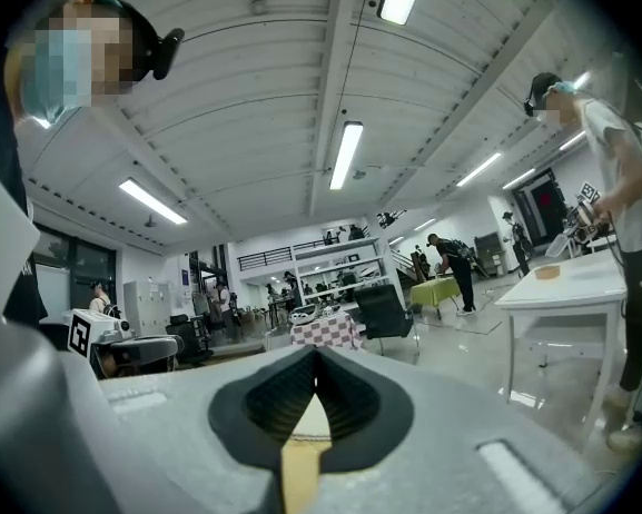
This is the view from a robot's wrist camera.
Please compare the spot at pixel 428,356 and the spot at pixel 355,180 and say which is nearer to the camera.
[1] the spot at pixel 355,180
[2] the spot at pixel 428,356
2

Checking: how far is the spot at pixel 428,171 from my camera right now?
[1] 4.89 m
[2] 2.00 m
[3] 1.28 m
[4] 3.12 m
4

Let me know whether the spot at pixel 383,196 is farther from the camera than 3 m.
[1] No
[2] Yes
2

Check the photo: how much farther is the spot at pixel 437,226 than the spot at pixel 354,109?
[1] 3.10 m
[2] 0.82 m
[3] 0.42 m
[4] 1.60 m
1

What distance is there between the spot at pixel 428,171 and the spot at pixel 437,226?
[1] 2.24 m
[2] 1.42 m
1

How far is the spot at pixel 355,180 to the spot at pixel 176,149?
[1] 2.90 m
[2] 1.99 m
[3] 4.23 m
1

